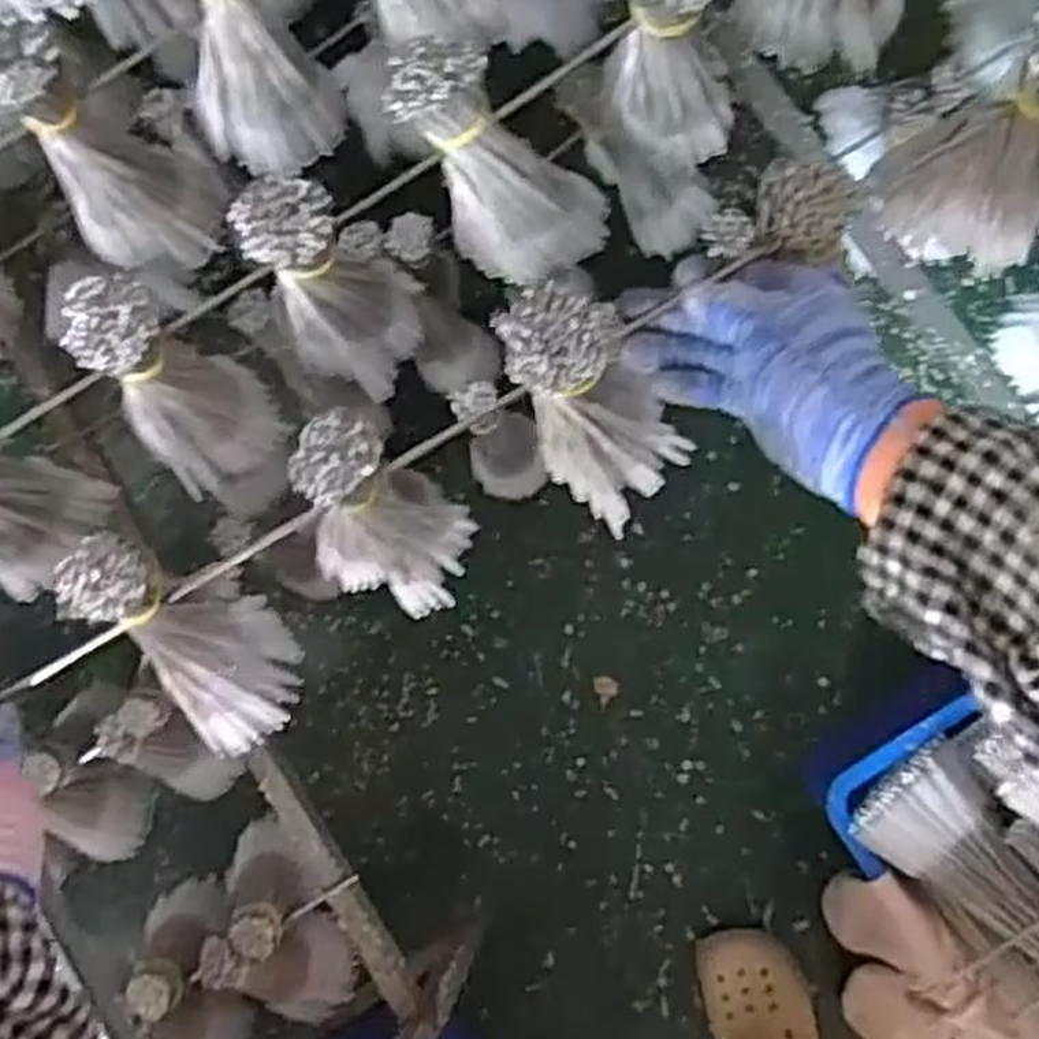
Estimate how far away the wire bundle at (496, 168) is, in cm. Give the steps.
Opposite edges: (391, 51), (571, 265)
Real size ~ 16.3 cm
Apparent size = sqrt((571 - 391)**2 + (265 - 51)**2) = 280 px
Focal length ~ 1030 px
Distance from the camera = focal length * real size / apparent size = 1030 * 16.3 / 280 = 60.0 cm
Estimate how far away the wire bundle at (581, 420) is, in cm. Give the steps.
Opposite edges: (524, 287), (647, 497)
Real size ~ 13.2 cm
Apparent size = sqrt((647 - 524)**2 + (497 - 287)**2) = 243 px
Distance from the camera = focal length * real size / apparent size = 1030 * 13.2 / 243 = 56.0 cm
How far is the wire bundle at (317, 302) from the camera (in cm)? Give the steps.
Opposite edges: (230, 204), (396, 375)
Real size ~ 14.1 cm
Apparent size = sqrt((396 - 230)**2 + (375 - 204)**2) = 238 px
Distance from the camera = focal length * real size / apparent size = 1030 * 14.1 / 238 = 61.0 cm
